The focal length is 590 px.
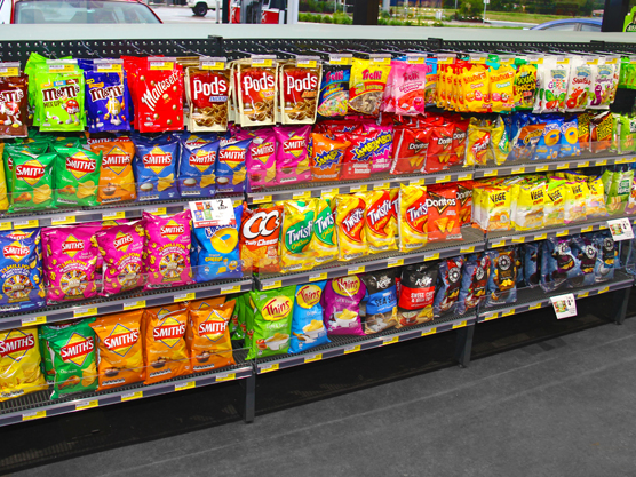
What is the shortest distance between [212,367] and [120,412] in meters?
0.65

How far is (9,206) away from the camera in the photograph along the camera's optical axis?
2480mm

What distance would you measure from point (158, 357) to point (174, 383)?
0.15 metres

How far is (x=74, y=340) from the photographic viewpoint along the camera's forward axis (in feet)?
8.77

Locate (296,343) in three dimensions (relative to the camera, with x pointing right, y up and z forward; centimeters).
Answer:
(-12, -57, 316)

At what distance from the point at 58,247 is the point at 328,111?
58.6 inches

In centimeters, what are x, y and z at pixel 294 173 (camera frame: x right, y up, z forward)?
(-12, 34, 306)

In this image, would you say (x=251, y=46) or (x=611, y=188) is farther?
(x=611, y=188)

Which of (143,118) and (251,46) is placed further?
(251,46)

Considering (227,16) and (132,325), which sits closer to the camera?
(132,325)

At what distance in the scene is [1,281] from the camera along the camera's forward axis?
8.13 feet

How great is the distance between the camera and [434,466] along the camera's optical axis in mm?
2887

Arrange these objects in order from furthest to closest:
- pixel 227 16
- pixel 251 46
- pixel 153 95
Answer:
1. pixel 227 16
2. pixel 251 46
3. pixel 153 95

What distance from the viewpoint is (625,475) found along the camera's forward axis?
2.92 meters

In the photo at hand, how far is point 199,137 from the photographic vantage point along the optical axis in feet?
9.23

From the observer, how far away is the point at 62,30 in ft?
8.92

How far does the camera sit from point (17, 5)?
4518 mm

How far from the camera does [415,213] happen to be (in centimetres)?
338

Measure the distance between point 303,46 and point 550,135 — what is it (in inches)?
66.8

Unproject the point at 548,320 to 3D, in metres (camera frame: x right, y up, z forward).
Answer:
(1.73, -0.62, 4.47)

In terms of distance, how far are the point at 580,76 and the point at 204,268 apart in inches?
100

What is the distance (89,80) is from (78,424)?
5.82 ft

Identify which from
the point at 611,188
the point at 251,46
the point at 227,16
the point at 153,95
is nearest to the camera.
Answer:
the point at 153,95
